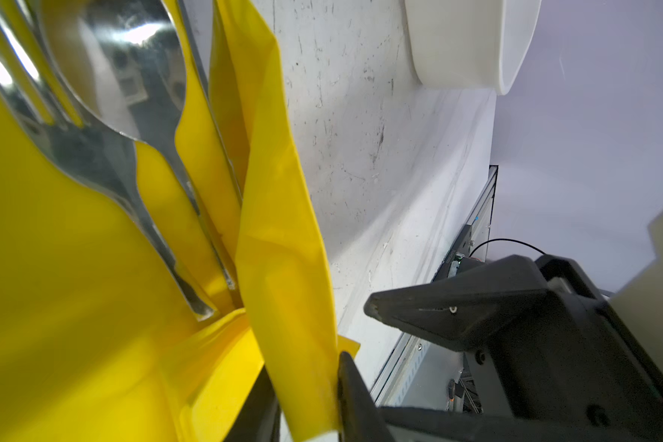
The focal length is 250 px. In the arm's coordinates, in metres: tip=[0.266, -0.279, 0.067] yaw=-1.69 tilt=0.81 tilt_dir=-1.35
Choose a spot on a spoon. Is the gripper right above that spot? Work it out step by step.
Spoon: pixel (114, 46)
Spot straight below the gripper: (245, 317)
Offset right in the image ≈ -0.038 m
Offset up in the image ≈ 0.102 m
Image right, in the arm's axes = (cos(yaw), sin(yaw)) = (cos(-1.69), sin(-1.69)) = (-0.119, -0.993)
Image up, in the arm's axes = (-sin(yaw), cos(yaw)) = (0.993, -0.119)
Move = offset right × image right + offset up × image up = -0.038 × (-0.119, -0.993) + 0.102 × (0.993, -0.119) = (0.106, 0.026) m
Goal = tip + move = (0.266, -0.279) + (0.106, 0.026) = (0.372, -0.253) m
Distance to move = √(0.106² + 0.026²) = 0.109 m
Lined up (within 0.02 m)? 0.109 ≥ 0.02, so no
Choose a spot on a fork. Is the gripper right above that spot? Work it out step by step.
Fork: pixel (91, 152)
Spot straight below the gripper: (245, 317)
Offset right in the image ≈ -0.047 m
Offset up in the image ≈ 0.073 m
Image right, in the arm's axes = (cos(yaw), sin(yaw)) = (cos(-1.69), sin(-1.69)) = (-0.119, -0.993)
Image up, in the arm's axes = (-sin(yaw), cos(yaw)) = (0.993, -0.119)
Move = offset right × image right + offset up × image up = -0.047 × (-0.119, -0.993) + 0.073 × (0.993, -0.119) = (0.078, 0.038) m
Goal = tip + move = (0.266, -0.279) + (0.078, 0.038) = (0.344, -0.241) m
Distance to move = √(0.078² + 0.038²) = 0.087 m
Lined up (within 0.02 m)? 0.087 ≥ 0.02, so no
